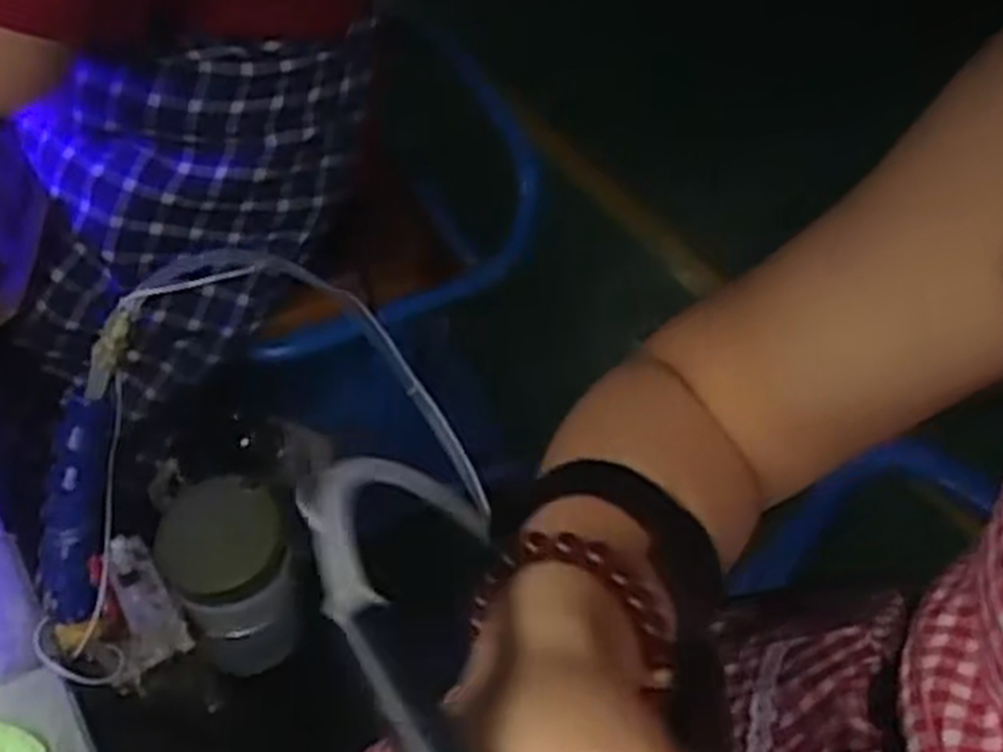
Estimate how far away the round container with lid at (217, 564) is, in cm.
65.3
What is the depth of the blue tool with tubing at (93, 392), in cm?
50.3
